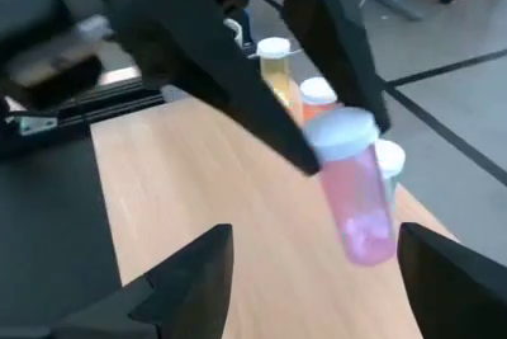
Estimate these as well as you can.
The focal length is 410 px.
If the two objects were actually the same size, which would look smaller in the image, the ribbed white cap at pixel [275, 46] or the pink bottle at pixel [342, 130]? the ribbed white cap
If a robot cleared objects in order of distance from the camera, farthest first, would the ribbed white cap at pixel [275, 46] be cleared before the pink bottle at pixel [342, 130]? yes
